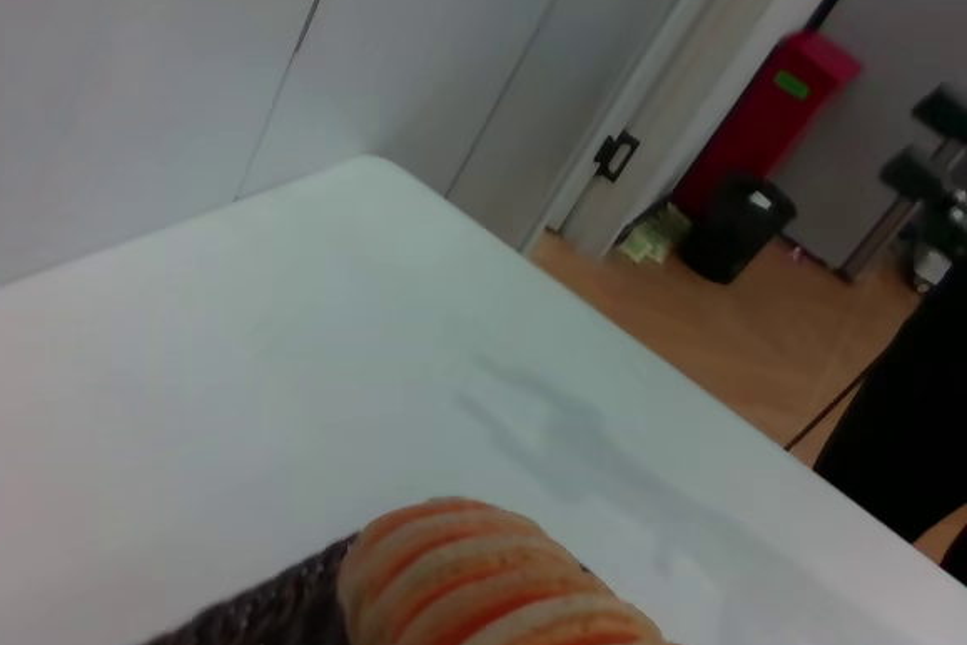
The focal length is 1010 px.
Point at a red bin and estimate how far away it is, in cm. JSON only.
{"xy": [765, 114], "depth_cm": 262.1}
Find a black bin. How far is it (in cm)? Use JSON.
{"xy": [740, 224], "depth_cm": 255.0}
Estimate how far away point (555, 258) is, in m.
2.34
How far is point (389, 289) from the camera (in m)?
0.76
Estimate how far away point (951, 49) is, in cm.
259.7
